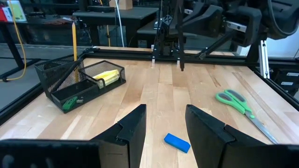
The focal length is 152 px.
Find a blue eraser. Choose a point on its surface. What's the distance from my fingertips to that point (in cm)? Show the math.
Where the fingertips would meet: pixel (164, 111), depth ≈ 11.0 cm
Blue eraser: pixel (177, 142), depth ≈ 29.4 cm
Forward = object depth - fingertip depth = 29.4 - 11.0 = 18.4 cm
Right of the fingertips ≈ 4.2 cm
Down from the fingertips ≈ 9.3 cm
Total distance = √(forward² + right² + down²) = √(18.4² + 4.2² + 9.3²) = 21.0 cm
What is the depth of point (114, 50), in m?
0.726
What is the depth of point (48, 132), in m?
0.315
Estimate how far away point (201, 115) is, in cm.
8.6
